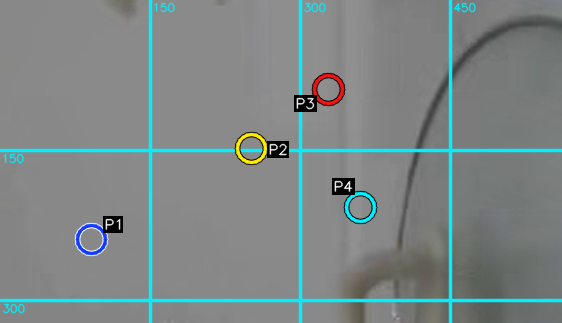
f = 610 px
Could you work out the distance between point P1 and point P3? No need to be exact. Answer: approx. 0.29 meters
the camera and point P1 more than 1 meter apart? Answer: no
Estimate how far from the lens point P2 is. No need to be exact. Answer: approx. 0.62 meters
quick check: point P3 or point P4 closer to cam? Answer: point P4
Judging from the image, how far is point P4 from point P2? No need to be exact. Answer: approx. 0.13 meters
